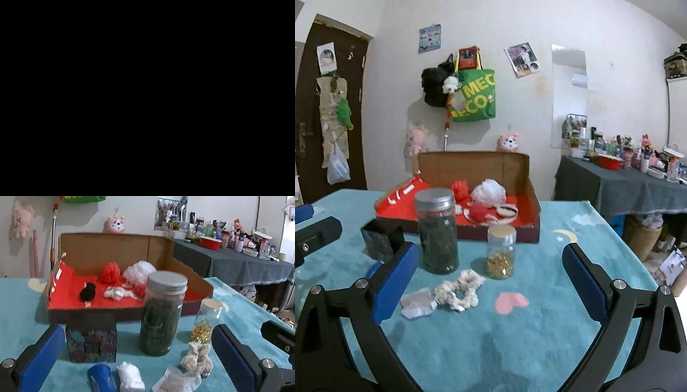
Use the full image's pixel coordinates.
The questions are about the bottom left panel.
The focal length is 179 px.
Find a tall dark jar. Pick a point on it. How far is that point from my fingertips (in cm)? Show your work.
Where the fingertips would meet: pixel (137, 321), depth ≈ 13.1 cm
Tall dark jar: pixel (161, 314), depth ≈ 23.7 cm
Ahead = object depth - fingertip depth = 23.7 - 13.1 = 10.6 cm
Right of the fingertips ≈ 3.3 cm
Down from the fingertips ≈ 2.0 cm
Straight-line distance = √(ahead² + right² + down²) = √(10.6² + 3.3² + 2.0²) = 11.3 cm
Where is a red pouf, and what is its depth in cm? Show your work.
Location: (109, 272)
Edges: (106, 283), (115, 262)
Apparent span = √((115 - 106)² + (283 - 262)²) = 23 px
Physical span ≈ 6.5 cm
Distance = focal length × physical span / apparent span = 179 × 6.5 / 23 = 50.6 cm
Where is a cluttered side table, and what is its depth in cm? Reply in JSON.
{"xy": [233, 259], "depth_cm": 96.6}
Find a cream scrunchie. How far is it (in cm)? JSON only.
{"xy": [196, 359], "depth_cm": 22.2}
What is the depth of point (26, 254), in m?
1.256
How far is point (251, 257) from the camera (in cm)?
111.9
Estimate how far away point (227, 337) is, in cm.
8.8
